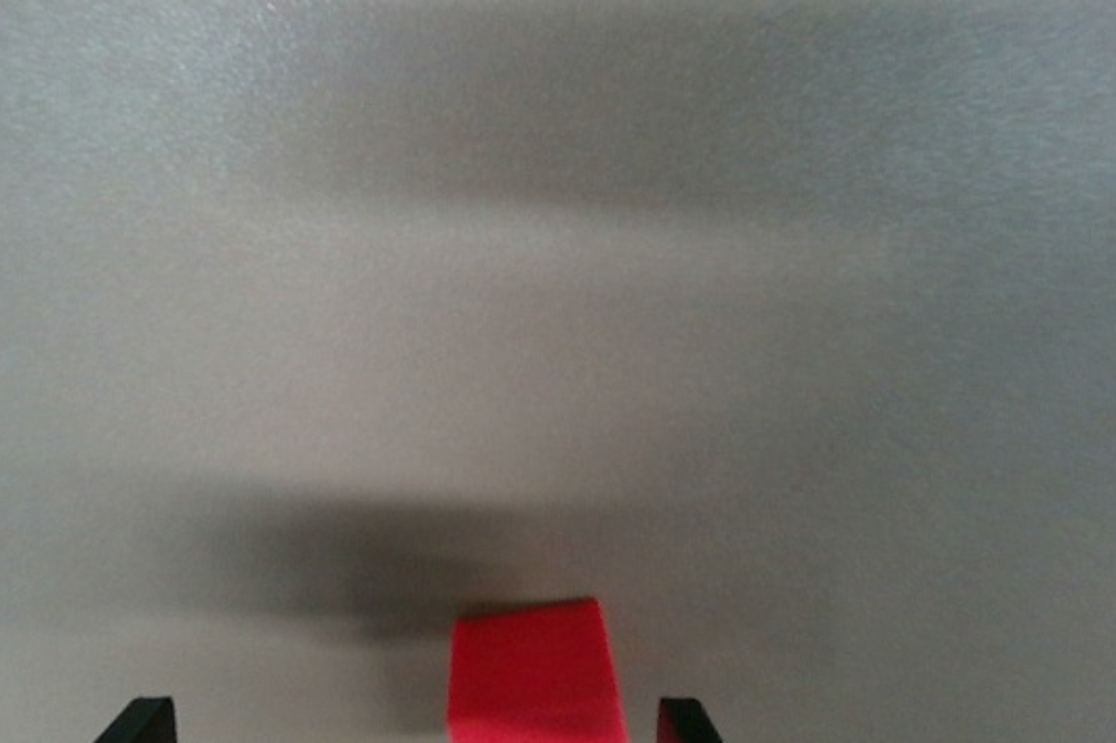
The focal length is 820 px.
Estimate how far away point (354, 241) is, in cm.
15.9
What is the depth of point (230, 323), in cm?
16.7
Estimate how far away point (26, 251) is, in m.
0.163
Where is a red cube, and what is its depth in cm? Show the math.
Pixel: (544, 720)
Edge pixels: (451, 739), (621, 709)
Size in the image = sqrt((621 - 451)^2 + (739 - 709)^2) = 173 px
True size: about 3.3 cm
Depth = focal length * true size / size in the image = 820 * 3.3 / 173 = 15.6 cm
